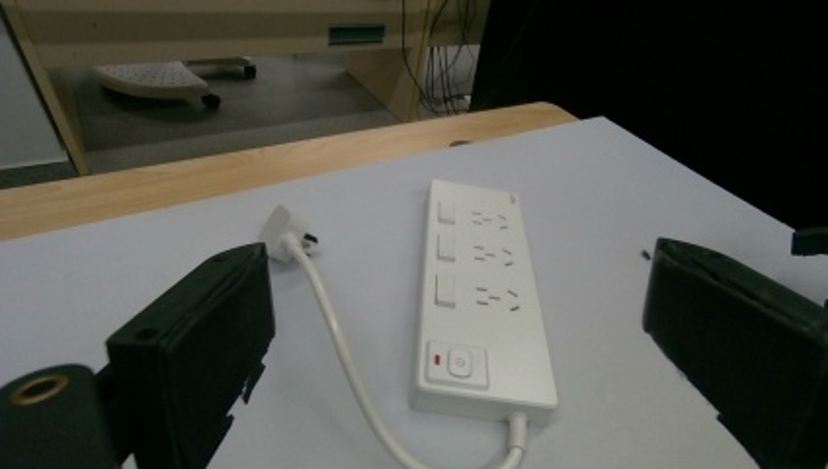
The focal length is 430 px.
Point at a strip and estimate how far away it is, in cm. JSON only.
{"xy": [483, 294], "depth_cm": 30.4}
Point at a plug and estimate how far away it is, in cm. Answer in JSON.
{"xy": [288, 233], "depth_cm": 30.4}
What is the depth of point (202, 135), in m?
1.55
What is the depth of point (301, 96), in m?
1.91
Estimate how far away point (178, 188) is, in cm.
40.3
